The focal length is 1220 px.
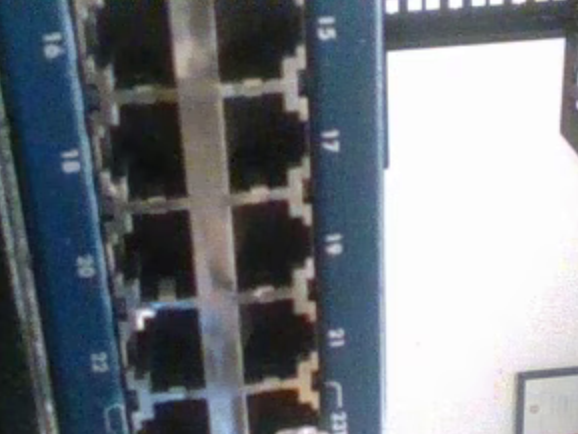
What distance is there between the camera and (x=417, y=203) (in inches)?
181.39

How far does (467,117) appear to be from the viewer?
4410 millimetres

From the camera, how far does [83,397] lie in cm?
16.1

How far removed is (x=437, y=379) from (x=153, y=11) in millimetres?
5064

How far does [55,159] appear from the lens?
14.7 centimetres

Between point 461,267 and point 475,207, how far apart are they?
281mm

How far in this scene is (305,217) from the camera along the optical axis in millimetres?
155

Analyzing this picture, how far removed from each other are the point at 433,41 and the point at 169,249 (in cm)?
78.2

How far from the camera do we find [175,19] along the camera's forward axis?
14.2 cm

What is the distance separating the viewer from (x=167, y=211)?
15.6 cm

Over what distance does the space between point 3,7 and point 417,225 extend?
4.555m

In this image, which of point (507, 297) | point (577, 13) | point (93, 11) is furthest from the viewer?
point (507, 297)

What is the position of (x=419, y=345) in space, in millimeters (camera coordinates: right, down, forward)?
(539, 530, 5007)

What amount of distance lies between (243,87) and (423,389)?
5.091m

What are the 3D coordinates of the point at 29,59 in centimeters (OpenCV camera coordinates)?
(-2.9, -1.8, 14.2)

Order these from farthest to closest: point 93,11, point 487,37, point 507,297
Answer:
point 507,297 > point 487,37 > point 93,11

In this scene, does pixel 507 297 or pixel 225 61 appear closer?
pixel 225 61

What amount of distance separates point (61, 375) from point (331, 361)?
36mm

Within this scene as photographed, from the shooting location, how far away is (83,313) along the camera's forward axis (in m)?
0.156

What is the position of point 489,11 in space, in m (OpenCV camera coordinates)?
(0.152, -0.156, 0.930)

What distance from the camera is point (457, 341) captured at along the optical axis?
5.016 m

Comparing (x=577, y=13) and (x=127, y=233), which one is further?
(x=577, y=13)

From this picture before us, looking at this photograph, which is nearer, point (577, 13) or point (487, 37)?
point (577, 13)
